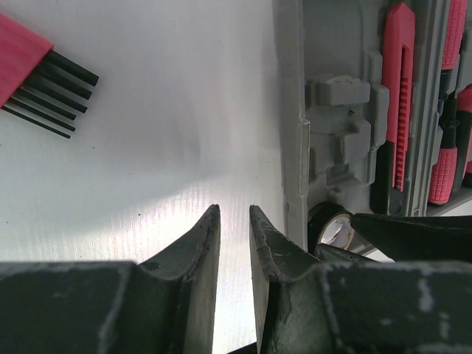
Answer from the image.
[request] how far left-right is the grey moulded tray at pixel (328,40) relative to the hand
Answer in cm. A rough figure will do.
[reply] Maybe 6 cm right.
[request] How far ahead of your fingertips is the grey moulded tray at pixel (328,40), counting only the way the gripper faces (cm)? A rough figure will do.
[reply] Around 10 cm forward.
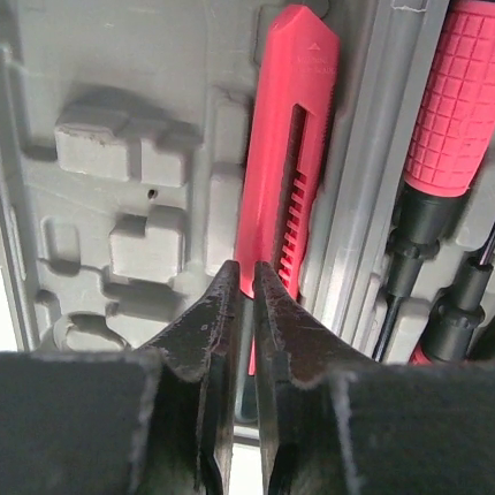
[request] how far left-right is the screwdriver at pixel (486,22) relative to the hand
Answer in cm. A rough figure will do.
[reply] Maybe 6 cm right.
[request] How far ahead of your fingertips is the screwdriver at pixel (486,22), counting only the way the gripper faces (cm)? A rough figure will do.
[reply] Around 3 cm forward.
